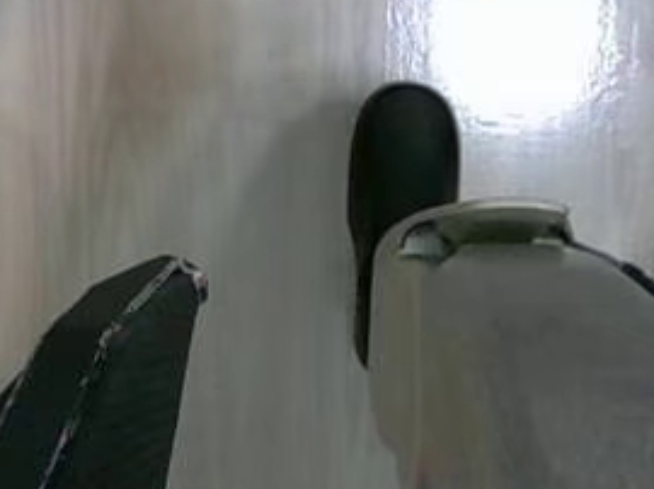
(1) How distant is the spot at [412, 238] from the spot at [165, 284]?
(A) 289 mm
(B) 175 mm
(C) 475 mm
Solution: (A) 289 mm
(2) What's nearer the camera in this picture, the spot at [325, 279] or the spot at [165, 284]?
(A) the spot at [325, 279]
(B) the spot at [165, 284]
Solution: (B) the spot at [165, 284]
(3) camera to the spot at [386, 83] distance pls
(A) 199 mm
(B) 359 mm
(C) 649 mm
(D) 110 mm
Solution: (C) 649 mm
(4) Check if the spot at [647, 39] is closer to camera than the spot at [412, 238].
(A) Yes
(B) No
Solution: (B) No
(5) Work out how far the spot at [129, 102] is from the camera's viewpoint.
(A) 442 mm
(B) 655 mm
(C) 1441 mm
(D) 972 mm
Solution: (B) 655 mm
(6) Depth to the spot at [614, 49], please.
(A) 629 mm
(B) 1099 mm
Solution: (A) 629 mm
